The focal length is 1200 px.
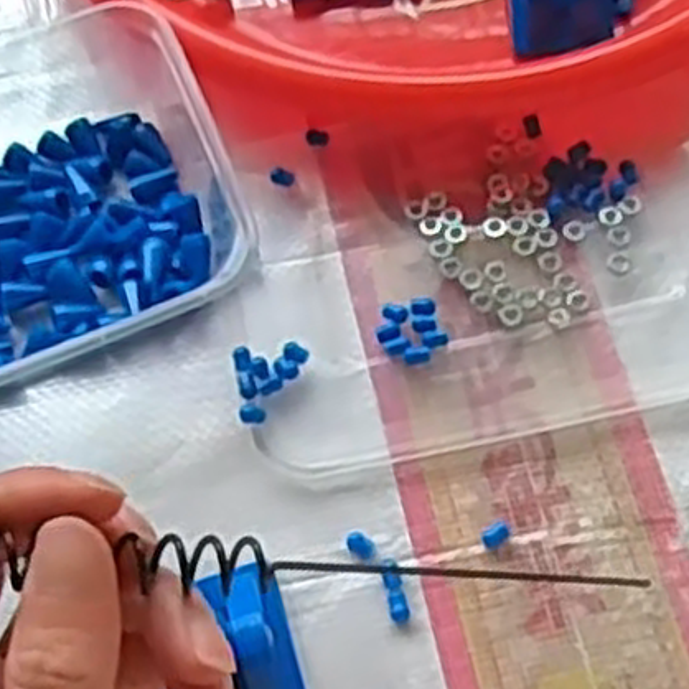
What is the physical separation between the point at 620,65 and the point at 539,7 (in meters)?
0.035

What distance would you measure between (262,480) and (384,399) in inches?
1.70

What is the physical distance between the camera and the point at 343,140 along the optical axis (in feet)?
1.299

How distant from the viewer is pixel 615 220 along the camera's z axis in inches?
14.73

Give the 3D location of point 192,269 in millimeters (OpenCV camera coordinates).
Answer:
(-48, -24, 376)

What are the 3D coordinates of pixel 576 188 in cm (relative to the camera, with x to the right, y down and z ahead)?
(7.4, -5.0, 37.9)

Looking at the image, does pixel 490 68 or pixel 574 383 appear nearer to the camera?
pixel 574 383

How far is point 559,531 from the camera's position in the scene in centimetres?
34.1

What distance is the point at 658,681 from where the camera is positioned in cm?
32.4

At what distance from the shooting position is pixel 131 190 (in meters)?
0.391

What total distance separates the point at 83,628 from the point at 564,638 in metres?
0.153

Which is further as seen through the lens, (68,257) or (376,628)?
(68,257)

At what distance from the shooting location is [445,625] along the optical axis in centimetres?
33.4

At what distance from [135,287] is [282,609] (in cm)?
10.9

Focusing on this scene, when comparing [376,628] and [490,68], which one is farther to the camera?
[490,68]

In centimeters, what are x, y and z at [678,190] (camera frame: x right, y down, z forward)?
(10.7, -4.9, 37.9)

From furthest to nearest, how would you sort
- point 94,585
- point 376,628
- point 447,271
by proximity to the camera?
point 447,271 > point 376,628 > point 94,585

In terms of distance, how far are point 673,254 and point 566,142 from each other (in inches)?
1.97

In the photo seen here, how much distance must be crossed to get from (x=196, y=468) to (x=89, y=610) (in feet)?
0.438

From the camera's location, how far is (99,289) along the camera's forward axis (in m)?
0.380

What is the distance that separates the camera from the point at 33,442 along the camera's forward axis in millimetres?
366

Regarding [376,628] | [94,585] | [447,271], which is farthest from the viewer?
[447,271]

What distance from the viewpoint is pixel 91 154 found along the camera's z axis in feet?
1.311
